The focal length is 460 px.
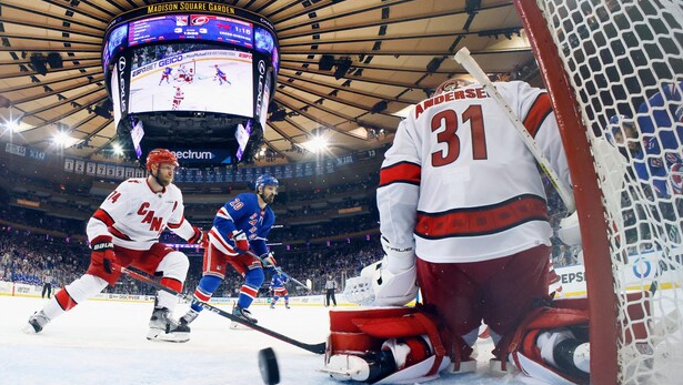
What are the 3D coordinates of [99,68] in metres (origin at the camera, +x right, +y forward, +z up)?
(-6.30, 11.98, 3.24)

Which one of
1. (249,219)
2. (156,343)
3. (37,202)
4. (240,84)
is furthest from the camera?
(37,202)

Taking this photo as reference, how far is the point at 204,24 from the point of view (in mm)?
9612

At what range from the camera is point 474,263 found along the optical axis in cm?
188

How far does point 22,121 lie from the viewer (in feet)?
55.0

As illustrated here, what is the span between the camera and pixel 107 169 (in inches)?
1124

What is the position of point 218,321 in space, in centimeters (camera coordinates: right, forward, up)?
(-183, 682, -191)

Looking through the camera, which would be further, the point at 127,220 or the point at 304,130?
the point at 304,130

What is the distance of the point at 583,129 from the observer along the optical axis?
3.57 feet

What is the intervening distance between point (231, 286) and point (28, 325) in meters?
22.1

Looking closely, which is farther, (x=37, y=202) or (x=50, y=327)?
(x=37, y=202)

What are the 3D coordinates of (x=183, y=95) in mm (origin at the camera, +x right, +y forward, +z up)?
(-3155, 9214, 1933)

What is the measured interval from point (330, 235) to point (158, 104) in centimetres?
2177

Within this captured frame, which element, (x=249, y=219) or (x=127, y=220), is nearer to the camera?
(x=127, y=220)

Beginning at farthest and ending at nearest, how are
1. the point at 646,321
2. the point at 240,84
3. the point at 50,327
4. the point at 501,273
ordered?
the point at 240,84 > the point at 50,327 > the point at 501,273 > the point at 646,321

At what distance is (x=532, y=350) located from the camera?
5.32 feet

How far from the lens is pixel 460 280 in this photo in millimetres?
1948

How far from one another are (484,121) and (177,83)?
8.58 meters

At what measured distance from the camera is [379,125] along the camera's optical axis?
17.0 m

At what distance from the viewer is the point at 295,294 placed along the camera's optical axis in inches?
769

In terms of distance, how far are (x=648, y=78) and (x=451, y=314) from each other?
122 cm

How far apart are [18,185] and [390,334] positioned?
3176 centimetres

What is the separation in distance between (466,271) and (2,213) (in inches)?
1245
